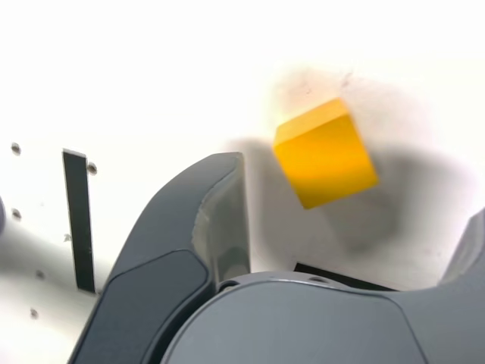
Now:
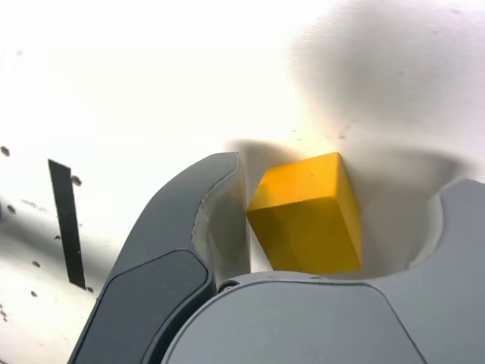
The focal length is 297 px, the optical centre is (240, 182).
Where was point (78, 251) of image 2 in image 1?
[89, 251]
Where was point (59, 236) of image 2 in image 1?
[69, 237]
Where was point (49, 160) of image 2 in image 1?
[64, 151]
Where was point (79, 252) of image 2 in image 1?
[91, 251]
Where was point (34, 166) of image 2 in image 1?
[46, 160]
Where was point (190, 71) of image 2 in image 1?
[208, 42]
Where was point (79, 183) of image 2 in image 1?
[94, 172]
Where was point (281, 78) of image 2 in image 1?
[289, 38]
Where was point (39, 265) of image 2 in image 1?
[44, 276]
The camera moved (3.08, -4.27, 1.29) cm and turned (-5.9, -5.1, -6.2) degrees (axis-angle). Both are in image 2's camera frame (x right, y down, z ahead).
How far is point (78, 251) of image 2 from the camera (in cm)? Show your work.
Match in image 1: (89, 251)
Lens distortion: small
With the camera's turn undone = (89, 251) rotated by (5.9, 5.1, 6.2) degrees = (118, 203)
Parallax in y = 203 - 251 = -48 px
Pixels from centre = 203 - 182 = 21 px
Depth = (focal length × move down - pixels from centre × move ahead) / parallax = (297 × (-4.27) - 21 × 1.29) / (-48) = (-1268.19 - 27.09) / (-48) = -1295.28 / (-48) = 27.0 cm
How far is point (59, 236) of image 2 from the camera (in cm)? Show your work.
Match in image 1: (69, 237)
Lens distortion: small
With the camera's turn undone = (69, 237) rotated by (5.9, 5.1, 6.2) degrees = (101, 188)
Parallax in y = 188 - 236 = -48 px
Pixels from centre = 188 - 182 = 6 px
Depth = (focal length × move down - pixels from centre × move ahead) / parallax = (297 × (-4.27) - 6 × 1.29) / (-48) = (-1268.19 - 7.74) / (-48) = -1275.93 / (-48) = 26.6 cm
